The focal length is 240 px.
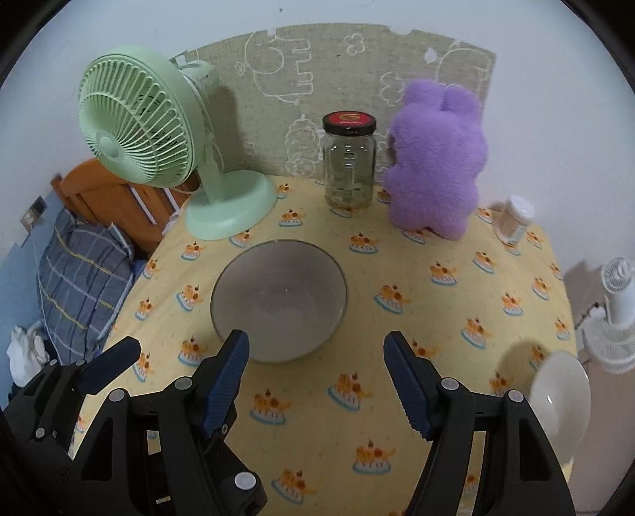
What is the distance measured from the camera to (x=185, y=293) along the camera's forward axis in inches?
11.84

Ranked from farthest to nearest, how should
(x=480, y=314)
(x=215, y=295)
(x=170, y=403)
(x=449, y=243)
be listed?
(x=449, y=243)
(x=480, y=314)
(x=215, y=295)
(x=170, y=403)

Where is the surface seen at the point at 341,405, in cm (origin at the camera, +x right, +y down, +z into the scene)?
(2.6, 13.1, 21.4)

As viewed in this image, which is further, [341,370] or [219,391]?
[341,370]

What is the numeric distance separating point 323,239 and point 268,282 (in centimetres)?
11.5

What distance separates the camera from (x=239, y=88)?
309 mm

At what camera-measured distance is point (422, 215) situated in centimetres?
30.1

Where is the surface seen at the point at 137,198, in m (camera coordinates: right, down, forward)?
(-0.546, -0.225, 0.582)

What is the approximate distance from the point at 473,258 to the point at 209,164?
1.357ft

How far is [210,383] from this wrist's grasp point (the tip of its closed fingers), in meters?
0.066

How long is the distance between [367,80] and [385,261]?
266 millimetres

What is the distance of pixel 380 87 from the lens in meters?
0.271

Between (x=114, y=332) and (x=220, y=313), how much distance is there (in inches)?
8.95

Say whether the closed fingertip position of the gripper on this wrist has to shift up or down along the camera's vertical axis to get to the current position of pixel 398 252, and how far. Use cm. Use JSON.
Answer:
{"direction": "up", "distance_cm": 6.2}

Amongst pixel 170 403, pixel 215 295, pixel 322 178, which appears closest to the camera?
pixel 170 403

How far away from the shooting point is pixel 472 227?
0.334 m

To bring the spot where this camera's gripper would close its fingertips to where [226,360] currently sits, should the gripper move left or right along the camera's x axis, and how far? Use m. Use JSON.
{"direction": "left", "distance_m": 0.037}

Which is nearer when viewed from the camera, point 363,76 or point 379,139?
point 363,76

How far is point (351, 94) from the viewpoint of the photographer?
0.955 ft

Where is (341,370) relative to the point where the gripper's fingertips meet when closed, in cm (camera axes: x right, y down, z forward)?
(2.5, 6.4, 10.6)

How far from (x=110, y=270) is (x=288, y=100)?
78.6 centimetres

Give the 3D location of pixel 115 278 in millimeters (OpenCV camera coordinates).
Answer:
(-686, 22, 633)

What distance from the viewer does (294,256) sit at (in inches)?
9.83

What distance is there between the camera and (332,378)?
0.759ft

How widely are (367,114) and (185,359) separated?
393 millimetres

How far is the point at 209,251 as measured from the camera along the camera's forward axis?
343 millimetres

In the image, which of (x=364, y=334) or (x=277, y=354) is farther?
(x=364, y=334)
